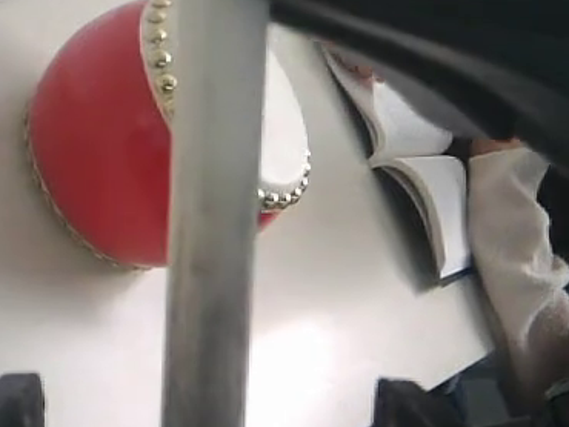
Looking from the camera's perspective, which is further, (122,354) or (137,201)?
(122,354)

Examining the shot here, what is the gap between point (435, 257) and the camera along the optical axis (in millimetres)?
731

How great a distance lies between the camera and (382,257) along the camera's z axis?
0.691 metres

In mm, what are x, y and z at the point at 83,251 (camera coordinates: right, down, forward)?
(-104, 20, 385)

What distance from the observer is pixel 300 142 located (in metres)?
0.397

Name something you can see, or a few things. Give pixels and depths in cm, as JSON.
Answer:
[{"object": "red drum", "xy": [99, 149], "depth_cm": 33.8}, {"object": "open book", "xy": [419, 177], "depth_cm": 73.6}]

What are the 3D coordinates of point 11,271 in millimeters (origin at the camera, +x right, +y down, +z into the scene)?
(-126, 27, 341)

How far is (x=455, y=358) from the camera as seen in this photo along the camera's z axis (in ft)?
2.413

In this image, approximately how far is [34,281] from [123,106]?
95 mm

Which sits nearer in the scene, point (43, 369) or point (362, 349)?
point (43, 369)

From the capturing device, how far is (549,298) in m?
0.828

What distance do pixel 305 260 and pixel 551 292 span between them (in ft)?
1.207

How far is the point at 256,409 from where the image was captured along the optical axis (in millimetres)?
451

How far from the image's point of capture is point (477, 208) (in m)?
0.866

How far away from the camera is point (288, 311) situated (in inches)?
20.70

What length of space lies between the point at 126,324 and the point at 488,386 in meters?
0.534

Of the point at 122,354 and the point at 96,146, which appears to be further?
the point at 122,354

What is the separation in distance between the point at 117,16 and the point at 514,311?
1.991 ft
